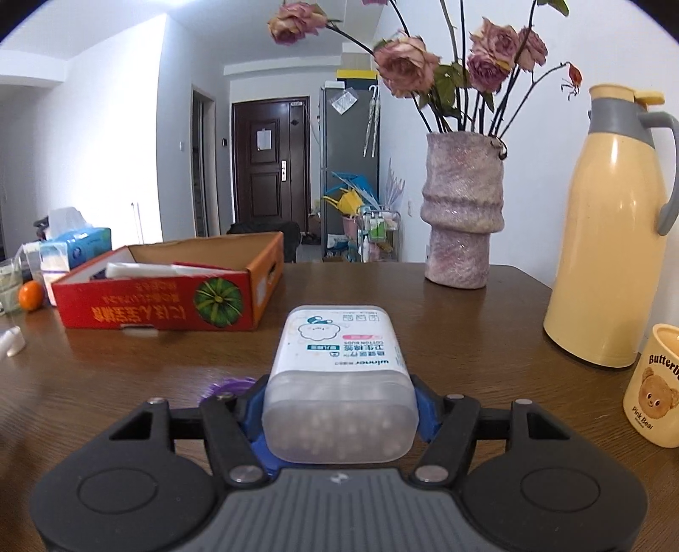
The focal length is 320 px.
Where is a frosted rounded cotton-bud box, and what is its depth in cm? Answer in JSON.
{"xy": [339, 382], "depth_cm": 11.1}
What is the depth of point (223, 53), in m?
2.891
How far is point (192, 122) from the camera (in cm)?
281.2
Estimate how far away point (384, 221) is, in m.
1.869
